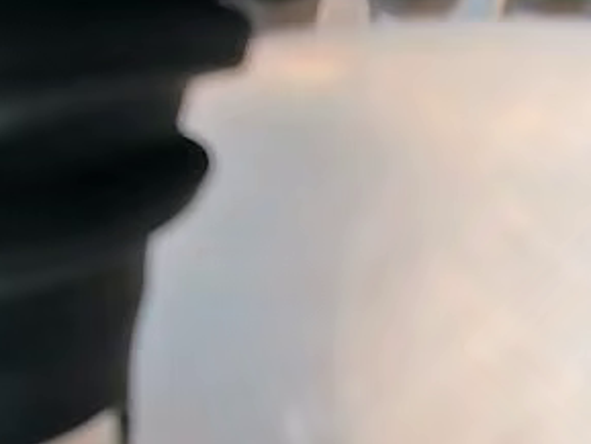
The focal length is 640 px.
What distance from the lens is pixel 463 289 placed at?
91mm

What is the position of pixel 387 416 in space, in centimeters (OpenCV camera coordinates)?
(1.3, 2.8, 9.0)

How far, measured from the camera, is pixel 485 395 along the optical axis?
3.50 inches

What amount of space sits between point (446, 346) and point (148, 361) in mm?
43

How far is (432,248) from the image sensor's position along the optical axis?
0.092m

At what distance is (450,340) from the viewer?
0.296ft

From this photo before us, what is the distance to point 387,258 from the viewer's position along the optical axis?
0.303 feet

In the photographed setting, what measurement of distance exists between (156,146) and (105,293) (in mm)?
15

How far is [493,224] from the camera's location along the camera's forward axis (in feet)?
0.303

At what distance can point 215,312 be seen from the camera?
93 mm

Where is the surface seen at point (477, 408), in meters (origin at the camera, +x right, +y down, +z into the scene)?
(0.026, 0.026, 0.089)

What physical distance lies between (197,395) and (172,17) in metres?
0.054

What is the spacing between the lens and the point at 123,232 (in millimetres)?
61

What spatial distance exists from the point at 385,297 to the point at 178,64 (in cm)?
4.5

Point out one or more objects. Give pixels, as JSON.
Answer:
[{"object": "pale bottle wall", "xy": [518, 275]}]
